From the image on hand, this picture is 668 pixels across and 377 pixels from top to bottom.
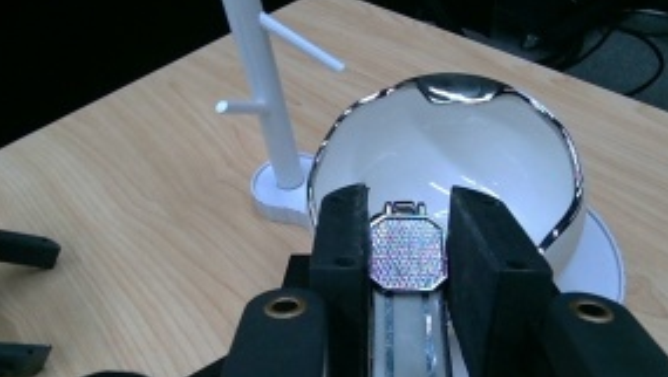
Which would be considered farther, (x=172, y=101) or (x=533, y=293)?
(x=172, y=101)

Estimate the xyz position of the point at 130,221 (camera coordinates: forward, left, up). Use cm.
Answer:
(39.1, 15.2, -2.5)

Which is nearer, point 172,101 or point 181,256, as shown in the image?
point 181,256

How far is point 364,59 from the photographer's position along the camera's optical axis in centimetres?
50.4

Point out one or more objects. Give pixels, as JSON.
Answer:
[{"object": "polished metal band", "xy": [406, 251]}]

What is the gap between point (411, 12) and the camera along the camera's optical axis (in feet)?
4.996

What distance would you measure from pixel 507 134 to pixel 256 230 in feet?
0.598

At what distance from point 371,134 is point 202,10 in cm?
79.6

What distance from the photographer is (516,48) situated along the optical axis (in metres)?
1.619

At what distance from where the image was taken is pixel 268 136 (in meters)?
0.339

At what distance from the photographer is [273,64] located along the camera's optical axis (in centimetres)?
30.9

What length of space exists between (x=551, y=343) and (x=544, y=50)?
1.716m

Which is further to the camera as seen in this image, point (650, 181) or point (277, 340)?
point (650, 181)

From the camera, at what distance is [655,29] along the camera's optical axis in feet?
5.311

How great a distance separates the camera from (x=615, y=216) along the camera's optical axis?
12.57 inches

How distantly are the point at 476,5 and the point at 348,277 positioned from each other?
5.601 feet

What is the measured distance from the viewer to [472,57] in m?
0.480

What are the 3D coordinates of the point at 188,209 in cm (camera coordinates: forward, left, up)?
(38.9, 10.8, -1.6)
